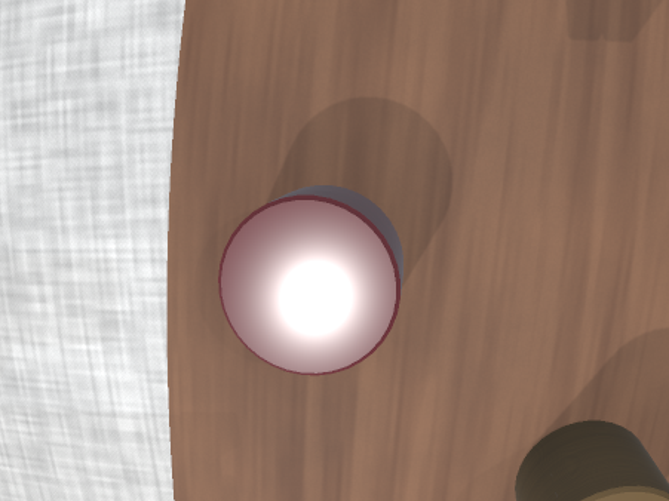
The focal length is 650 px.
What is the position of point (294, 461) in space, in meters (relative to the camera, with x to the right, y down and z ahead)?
(-0.016, 0.079, 0.233)

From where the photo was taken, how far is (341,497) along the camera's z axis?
0.766ft

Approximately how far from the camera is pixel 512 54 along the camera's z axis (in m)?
0.197

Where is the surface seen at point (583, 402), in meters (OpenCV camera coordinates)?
(0.088, 0.055, 0.215)

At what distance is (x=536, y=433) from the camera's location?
219 mm

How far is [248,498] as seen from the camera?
239 mm

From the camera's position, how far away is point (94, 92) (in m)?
0.218

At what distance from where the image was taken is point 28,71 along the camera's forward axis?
0.220 meters

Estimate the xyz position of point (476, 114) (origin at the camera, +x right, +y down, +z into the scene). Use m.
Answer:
(0.045, -0.044, 0.202)

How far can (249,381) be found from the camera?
22.9 cm

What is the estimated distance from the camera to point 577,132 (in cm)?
19.9

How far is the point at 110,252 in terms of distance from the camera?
0.747 ft
